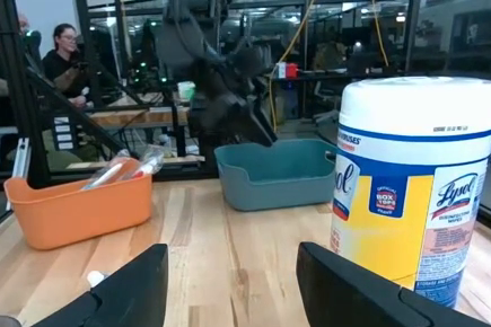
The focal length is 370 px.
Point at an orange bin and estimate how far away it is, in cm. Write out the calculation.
Location: (66, 214)
Edges: (15, 213), (150, 212)
Size in the image = sqrt((150 - 15)^2 + (213 - 212)^2) = 135 px
True size: about 18.6 cm
Depth = focal length * true size / size in the image = 370 * 18.6 / 135 = 51.0 cm
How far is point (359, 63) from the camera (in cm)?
341.0
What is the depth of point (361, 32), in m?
3.458
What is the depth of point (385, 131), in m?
0.234
